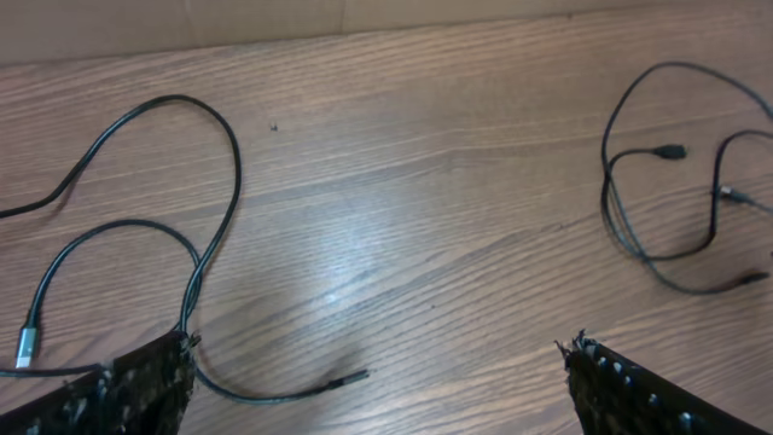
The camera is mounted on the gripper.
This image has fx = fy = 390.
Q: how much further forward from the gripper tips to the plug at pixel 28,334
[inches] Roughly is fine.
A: 6 inches in the pointing direction.
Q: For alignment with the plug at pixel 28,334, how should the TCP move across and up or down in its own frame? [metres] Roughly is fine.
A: You'd move 0.28 metres to the left and 0.14 metres down.
